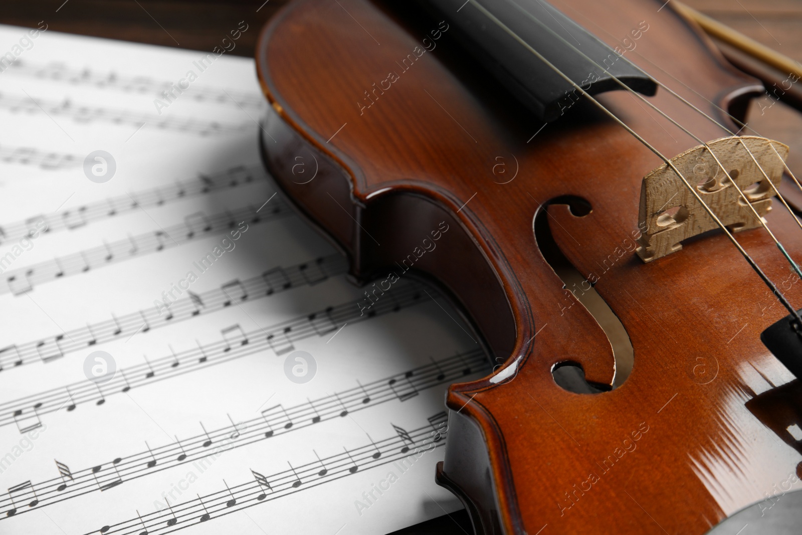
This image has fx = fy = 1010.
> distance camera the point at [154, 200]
31.7 centimeters
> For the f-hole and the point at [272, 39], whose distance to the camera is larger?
the point at [272, 39]
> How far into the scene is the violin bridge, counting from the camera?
22.6 centimeters
